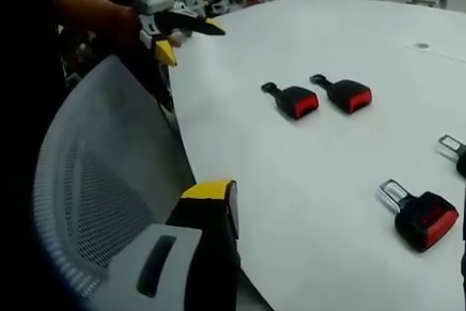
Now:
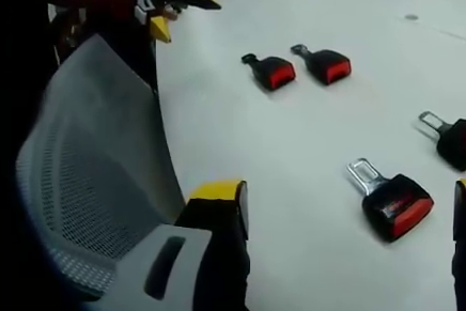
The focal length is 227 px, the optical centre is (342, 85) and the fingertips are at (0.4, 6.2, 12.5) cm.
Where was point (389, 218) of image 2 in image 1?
[419, 230]
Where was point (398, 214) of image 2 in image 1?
[427, 226]
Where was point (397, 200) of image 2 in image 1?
[426, 214]
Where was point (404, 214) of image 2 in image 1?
[433, 226]
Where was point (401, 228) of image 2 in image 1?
[431, 238]
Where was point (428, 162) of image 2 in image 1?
[449, 180]
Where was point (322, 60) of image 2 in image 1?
[343, 90]
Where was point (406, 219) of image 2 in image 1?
[435, 230]
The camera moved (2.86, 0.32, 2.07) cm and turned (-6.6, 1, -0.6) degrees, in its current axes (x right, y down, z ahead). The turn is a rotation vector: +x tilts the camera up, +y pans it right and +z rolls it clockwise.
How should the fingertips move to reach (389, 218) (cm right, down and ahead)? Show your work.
Same point in image 1: (419, 230)
Lens distortion: too large to triangulate
Depth by eye ≈ 15.4 cm
Right of the camera ≈ 3.7 cm
Down from the camera ≈ 10.5 cm
From the fingertips = (right, down, depth) − fingertips = (3.7, 10.5, 15.4) − (0.4, 6.2, 12.5) = (3.3, 4.3, 2.9) cm
Between the fingers? no
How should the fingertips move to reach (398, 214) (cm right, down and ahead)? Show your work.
Same point in image 1: (427, 226)
Lens distortion: too large to triangulate
Depth by eye ≈ 15.5 cm
Right of the camera ≈ 4.4 cm
Down from the camera ≈ 10.2 cm
From the fingertips = (right, down, depth) − fingertips = (4.4, 10.2, 15.5) − (0.4, 6.2, 12.5) = (4.0, 4.0, 3.0) cm
Between the fingers? no
